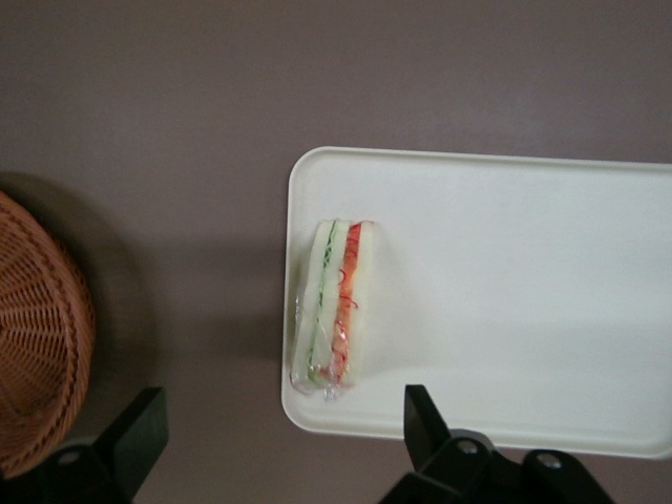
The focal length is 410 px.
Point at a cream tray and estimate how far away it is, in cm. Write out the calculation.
Location: (503, 306)
Edge pixels: (474, 429), (488, 157)
Apparent span = √((488 - 474)² + (429 - 157)²) = 272 px
Actual span ≈ 25.8 cm
Depth = focal length · actual span / apparent span = 410 · 25.8 / 272 = 38.9 cm
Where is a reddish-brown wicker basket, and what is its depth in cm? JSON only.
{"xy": [37, 335], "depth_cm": 38.8}
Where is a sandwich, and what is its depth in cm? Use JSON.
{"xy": [333, 303], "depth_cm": 32.6}
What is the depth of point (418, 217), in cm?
36.6
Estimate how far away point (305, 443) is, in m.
0.409
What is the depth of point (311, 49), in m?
0.350
